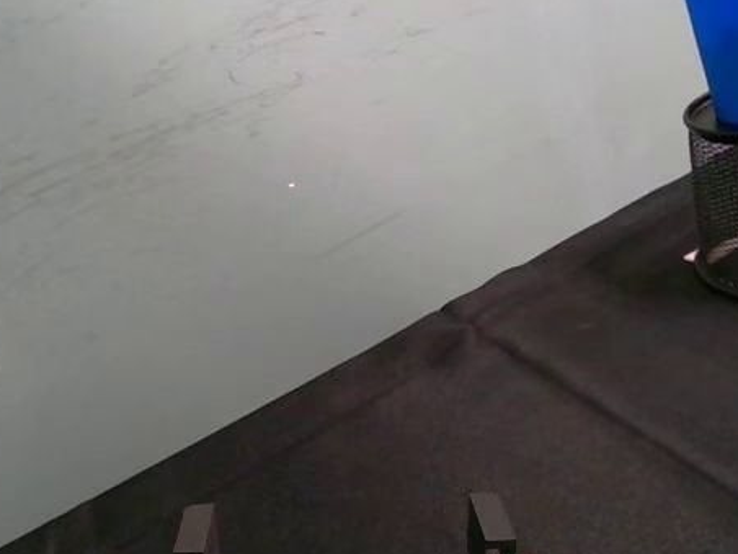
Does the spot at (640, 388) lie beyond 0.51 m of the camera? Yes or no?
no

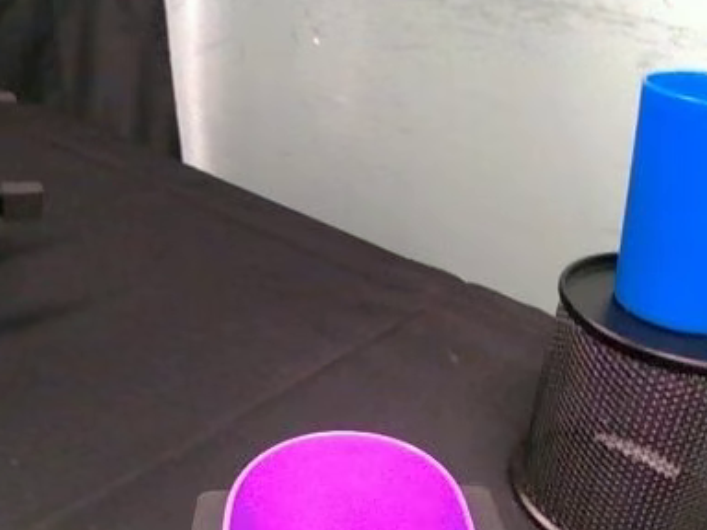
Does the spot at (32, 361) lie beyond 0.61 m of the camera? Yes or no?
no

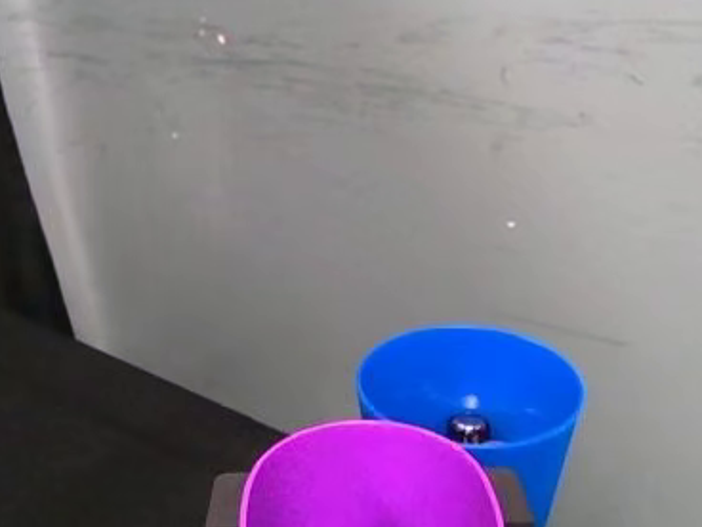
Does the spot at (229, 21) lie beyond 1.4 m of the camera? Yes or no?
no

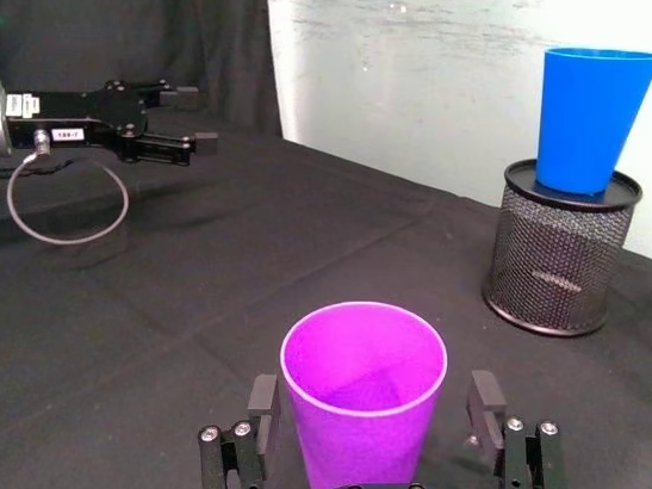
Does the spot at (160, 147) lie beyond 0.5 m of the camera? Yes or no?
no

